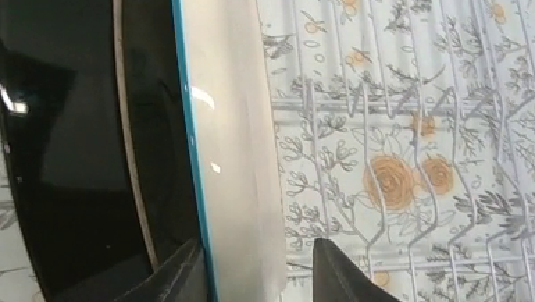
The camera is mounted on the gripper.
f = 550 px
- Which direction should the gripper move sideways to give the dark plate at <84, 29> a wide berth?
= right
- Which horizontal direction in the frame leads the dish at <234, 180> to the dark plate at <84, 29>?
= left
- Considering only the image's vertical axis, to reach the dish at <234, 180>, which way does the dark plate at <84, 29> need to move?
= down
